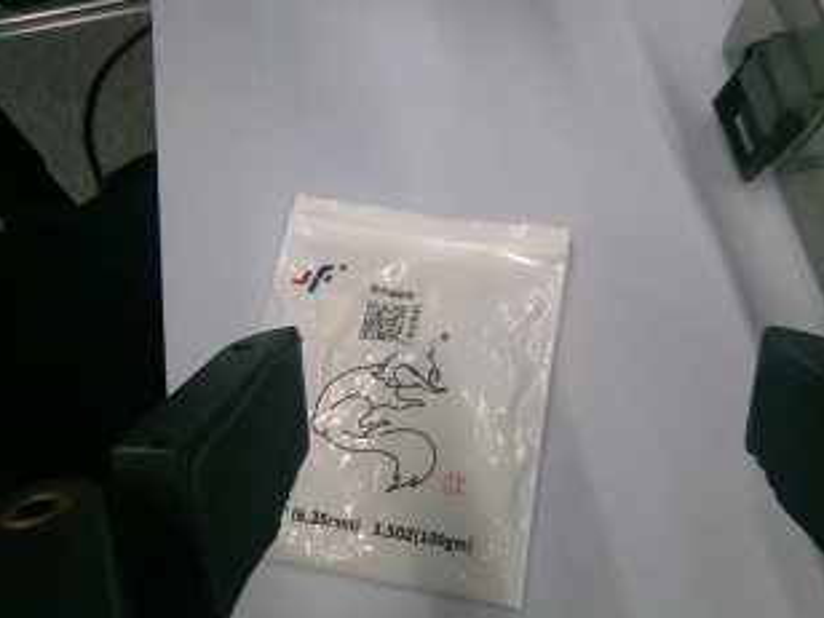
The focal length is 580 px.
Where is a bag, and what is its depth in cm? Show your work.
Location: (418, 298)
Edge pixels: (377, 580), (425, 217)
Apparent span = sqrt((425 - 377)^2 + (580 - 217)^2) = 366 px
Physical span ≈ 9.5 cm
Distance from the camera = focal length * physical span / apparent span = 580 * 9.5 / 366 = 15.1 cm
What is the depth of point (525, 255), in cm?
16.0
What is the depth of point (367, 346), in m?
0.153
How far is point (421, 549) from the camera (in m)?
0.138
